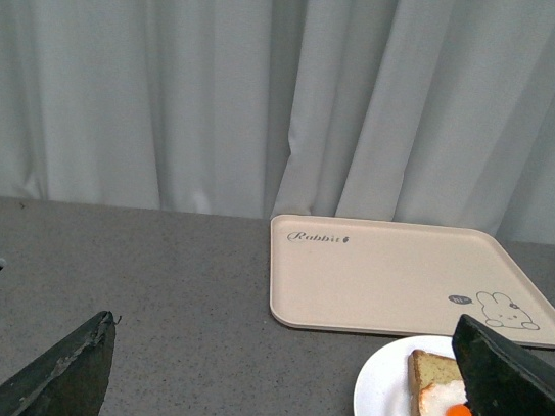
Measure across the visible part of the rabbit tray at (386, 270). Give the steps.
True size ≈ 38.4 cm
Edge pixels: (269, 268), (538, 290)
Apparent size = √((538 - 269)² + (290 - 268)²) = 270 px
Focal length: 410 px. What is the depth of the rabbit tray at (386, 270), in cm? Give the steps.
Depth = focal length × true size / apparent size = 410 × 38.4 / 270 = 58.3 cm
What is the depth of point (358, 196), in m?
0.669
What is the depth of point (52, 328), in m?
0.465
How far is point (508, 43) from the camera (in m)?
0.533
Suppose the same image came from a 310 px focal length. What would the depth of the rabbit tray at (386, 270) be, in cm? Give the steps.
Depth = focal length × true size / apparent size = 310 × 38.4 / 270 = 44.1 cm
